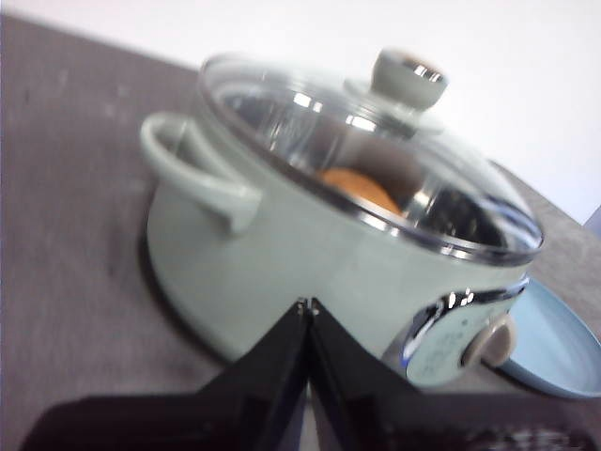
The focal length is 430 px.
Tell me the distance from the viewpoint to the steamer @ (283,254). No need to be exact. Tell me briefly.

The depth is 21 cm.

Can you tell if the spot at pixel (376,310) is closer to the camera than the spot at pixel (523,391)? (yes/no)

Yes

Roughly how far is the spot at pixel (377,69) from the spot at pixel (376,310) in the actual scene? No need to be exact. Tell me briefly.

I'd say 14 cm.

